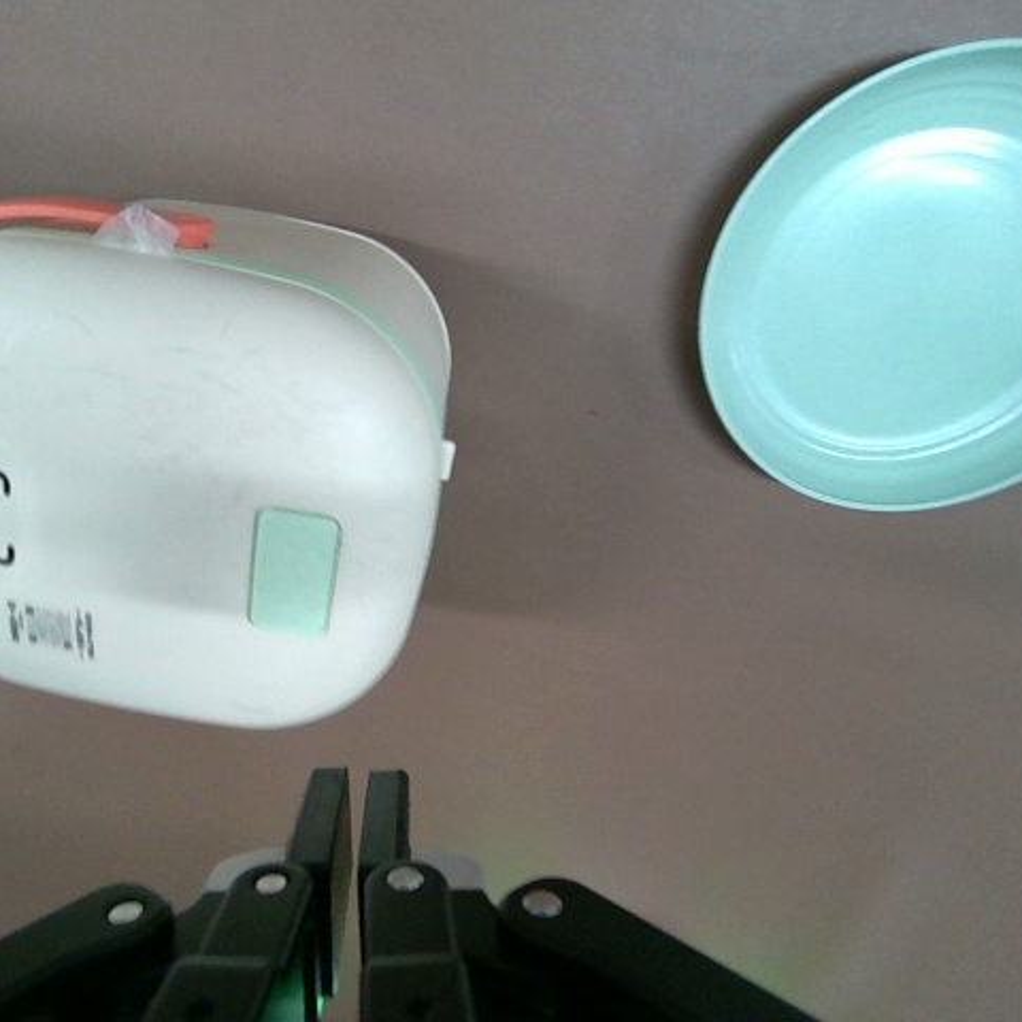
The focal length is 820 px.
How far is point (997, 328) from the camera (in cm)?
37.2
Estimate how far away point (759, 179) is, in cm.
33.7
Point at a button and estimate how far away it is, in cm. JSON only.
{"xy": [297, 571], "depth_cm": 25.5}
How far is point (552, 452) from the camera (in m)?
0.42
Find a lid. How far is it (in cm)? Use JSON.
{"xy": [133, 467], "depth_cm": 24.3}
